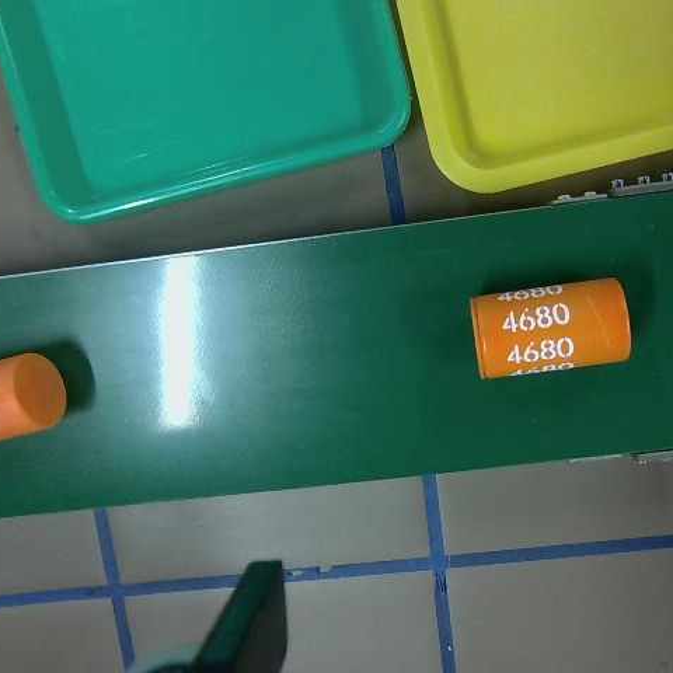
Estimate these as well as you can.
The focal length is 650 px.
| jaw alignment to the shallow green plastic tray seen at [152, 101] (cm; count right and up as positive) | [-19.9, 18.4] |
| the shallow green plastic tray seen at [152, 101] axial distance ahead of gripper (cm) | 29.7 |
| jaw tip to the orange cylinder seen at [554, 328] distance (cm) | 20.6 |
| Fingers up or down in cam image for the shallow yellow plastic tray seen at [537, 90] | up |
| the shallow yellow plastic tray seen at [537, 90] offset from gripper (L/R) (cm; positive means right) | 5.7 |
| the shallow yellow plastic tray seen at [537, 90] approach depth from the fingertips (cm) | 28.7 |
